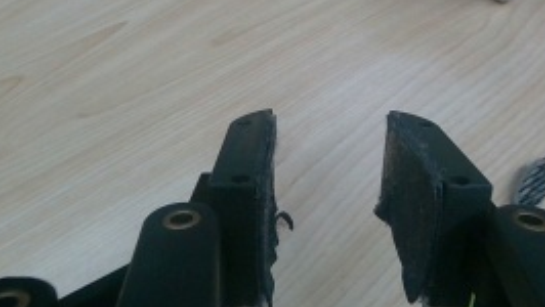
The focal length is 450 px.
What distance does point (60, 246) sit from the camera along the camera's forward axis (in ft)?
0.729

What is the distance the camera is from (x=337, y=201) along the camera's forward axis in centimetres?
22.3

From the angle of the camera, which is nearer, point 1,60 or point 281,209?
point 281,209

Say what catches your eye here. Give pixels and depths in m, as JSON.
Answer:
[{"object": "toothbrush bristles", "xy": [533, 183], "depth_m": 0.209}]

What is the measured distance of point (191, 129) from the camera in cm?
24.9

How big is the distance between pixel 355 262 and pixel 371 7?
168 mm

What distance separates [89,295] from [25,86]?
0.246 m

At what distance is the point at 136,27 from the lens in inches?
11.39

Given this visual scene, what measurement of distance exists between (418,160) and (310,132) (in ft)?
0.521

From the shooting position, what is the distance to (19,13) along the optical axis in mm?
303

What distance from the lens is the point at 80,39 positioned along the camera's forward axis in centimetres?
28.7

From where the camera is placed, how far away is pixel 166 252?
66 mm

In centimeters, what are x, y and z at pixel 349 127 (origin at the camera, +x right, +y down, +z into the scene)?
(4.2, -1.4, 24.3)

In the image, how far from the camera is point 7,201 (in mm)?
236

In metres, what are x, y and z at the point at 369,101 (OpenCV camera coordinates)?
(0.055, -0.030, 0.250)

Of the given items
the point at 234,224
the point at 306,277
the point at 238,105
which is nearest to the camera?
the point at 234,224

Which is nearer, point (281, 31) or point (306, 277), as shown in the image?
point (306, 277)
